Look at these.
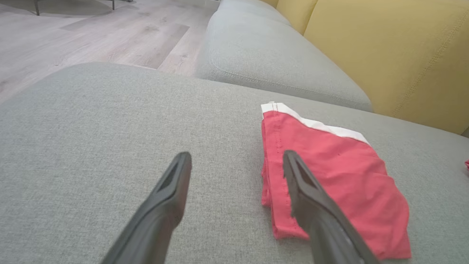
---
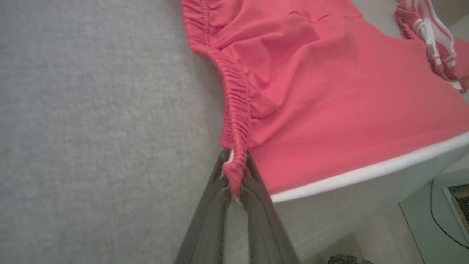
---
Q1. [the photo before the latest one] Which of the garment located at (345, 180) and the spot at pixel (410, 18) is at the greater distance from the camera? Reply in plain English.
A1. The farther one is the spot at pixel (410, 18).

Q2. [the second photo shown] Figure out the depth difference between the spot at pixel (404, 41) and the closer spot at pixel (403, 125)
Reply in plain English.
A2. About 2.6in.

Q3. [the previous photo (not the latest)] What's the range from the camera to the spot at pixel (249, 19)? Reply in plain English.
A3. 49.4in.

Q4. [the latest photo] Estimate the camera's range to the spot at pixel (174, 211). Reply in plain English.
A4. Estimated at 3.7in.

